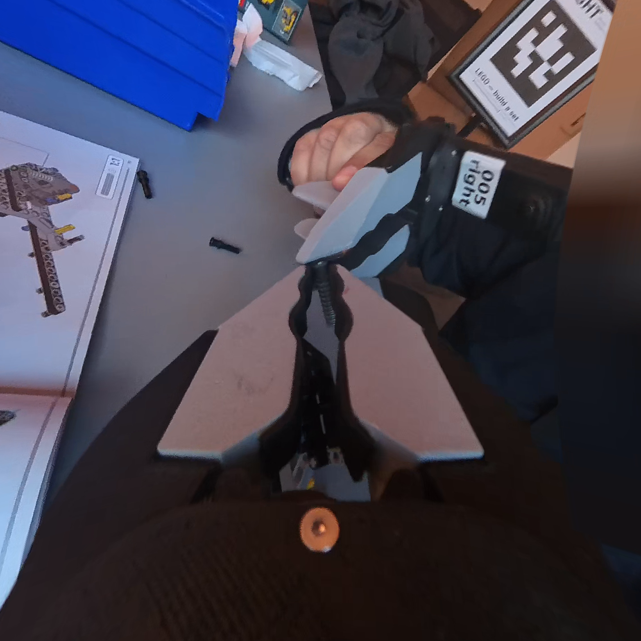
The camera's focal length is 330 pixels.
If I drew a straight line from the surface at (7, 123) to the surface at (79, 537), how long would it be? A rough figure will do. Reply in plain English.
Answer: It's about 29 centimetres.
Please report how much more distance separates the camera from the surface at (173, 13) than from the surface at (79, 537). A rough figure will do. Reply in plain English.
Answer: I'd say 17 centimetres.
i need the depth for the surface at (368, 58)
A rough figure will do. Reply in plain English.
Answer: I'd say 86 centimetres.
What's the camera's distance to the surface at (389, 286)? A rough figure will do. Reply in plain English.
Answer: About 50 centimetres from the camera.
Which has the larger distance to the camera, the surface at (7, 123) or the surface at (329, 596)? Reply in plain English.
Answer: Farther: the surface at (7, 123)
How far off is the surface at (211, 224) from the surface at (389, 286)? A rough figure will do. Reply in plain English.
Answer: Just about 30 centimetres.
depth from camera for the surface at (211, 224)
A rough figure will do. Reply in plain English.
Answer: It's roughly 28 centimetres from the lens.
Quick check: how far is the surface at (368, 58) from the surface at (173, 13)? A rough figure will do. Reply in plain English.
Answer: Around 84 centimetres, point to point.
